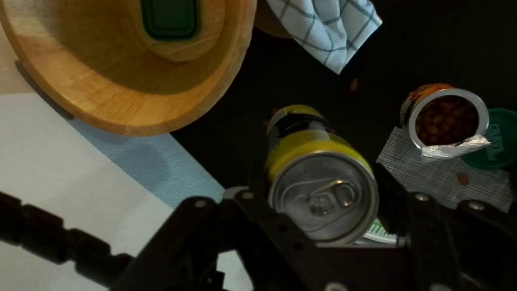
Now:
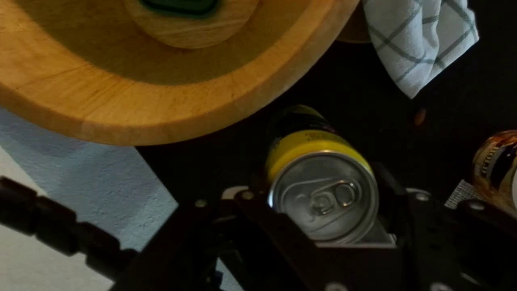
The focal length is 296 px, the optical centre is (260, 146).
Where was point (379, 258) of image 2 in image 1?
on the gripper
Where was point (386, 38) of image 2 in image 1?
[303, 40]
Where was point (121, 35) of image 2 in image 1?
[141, 61]
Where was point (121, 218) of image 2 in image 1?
[162, 176]
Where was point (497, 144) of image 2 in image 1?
[410, 98]
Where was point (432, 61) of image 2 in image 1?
[344, 47]
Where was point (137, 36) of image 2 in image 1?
[152, 59]
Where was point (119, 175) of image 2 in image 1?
[158, 150]
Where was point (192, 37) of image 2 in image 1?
[186, 53]
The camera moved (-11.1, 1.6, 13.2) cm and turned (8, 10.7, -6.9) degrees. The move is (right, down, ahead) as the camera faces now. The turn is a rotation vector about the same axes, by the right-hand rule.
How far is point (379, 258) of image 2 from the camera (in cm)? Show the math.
In image 1: it moves with the camera, so can't triangulate
Depth ≈ 9.0 cm
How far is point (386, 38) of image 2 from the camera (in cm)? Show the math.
In image 1: (303, 40)
Lens distortion: small
Corrected for the turn = (303, 40) rotated by (-8, -10.7, 6.9) degrees = (256, 88)
Parallax in x = 256 − 386 = -130 px
Pixels from centre = 256 − 260 = -4 px
Depth = (focal length × move right − pixels from centre × move ahead) / parallax = (296 × (-11.1) − (-4) × 13.2) / (-130) = (-3285.6 − (-52.8)) / (-130) = -3232.8 / (-130) = 24.9 cm
